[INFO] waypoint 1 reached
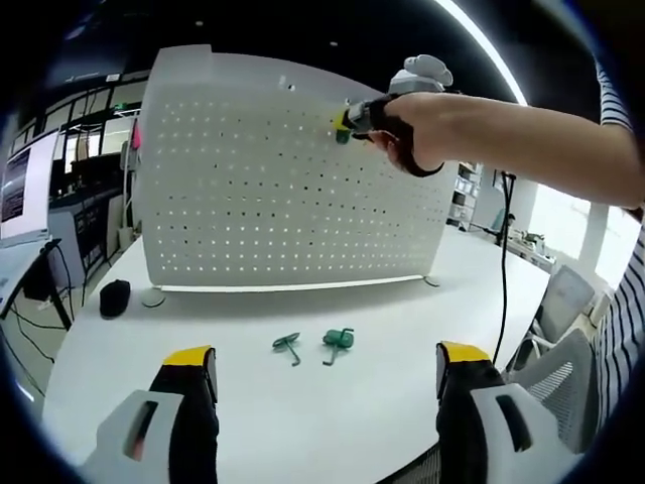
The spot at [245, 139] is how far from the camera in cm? 29.0 cm.
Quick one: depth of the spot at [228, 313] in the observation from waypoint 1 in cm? 32.2 cm.
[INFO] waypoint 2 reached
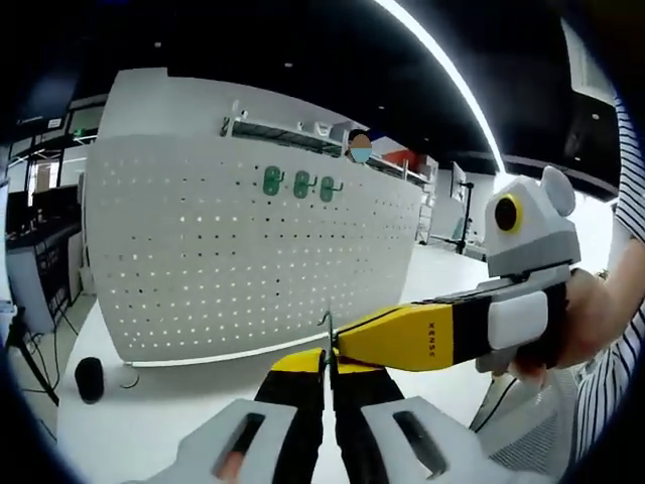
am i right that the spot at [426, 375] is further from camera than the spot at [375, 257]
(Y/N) N.
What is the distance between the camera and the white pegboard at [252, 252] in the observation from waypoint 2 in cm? 31.7 cm.
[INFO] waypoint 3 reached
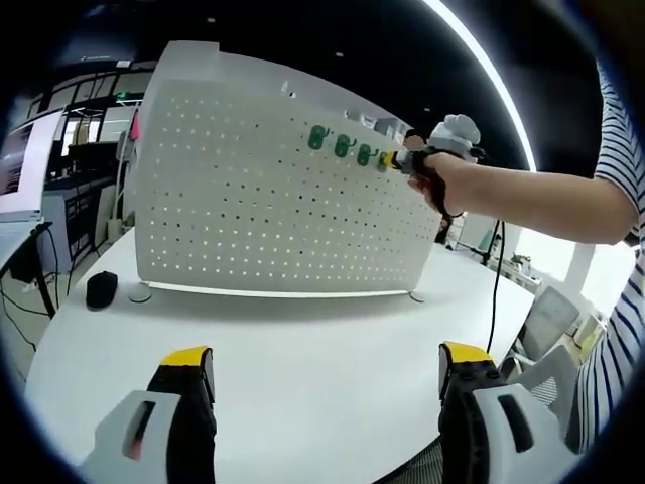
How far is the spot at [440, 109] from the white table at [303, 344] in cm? 359.7 cm.
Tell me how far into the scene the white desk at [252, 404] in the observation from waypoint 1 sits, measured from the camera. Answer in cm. 18.4 cm.
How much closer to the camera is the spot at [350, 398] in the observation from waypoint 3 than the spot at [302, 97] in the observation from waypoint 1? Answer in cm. 6.2 cm.
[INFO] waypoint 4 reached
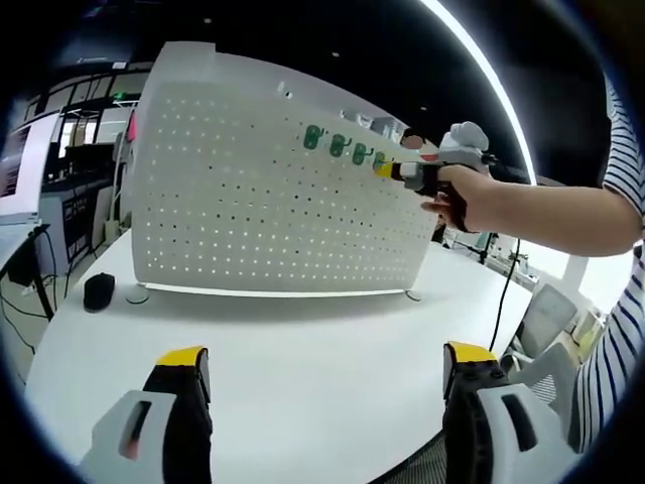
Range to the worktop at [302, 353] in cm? 29.6 cm.
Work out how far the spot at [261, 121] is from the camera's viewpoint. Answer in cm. 29.2 cm.
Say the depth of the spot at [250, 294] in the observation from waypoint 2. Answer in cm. 33.2 cm.
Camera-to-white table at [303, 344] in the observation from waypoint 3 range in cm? 31.5 cm.
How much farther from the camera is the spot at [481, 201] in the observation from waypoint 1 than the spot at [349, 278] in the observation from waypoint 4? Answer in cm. 343.5 cm.
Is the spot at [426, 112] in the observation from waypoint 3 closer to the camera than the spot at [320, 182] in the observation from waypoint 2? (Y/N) N.
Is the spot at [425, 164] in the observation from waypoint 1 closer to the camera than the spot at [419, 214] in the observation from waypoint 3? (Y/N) Y.
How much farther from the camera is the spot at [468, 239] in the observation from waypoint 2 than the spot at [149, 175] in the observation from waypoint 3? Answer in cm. 297.3 cm.
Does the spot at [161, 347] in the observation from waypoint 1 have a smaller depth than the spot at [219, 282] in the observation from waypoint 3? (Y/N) Y.
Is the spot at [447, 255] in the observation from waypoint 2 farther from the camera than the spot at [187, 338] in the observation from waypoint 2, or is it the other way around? The spot at [447, 255] in the observation from waypoint 2.
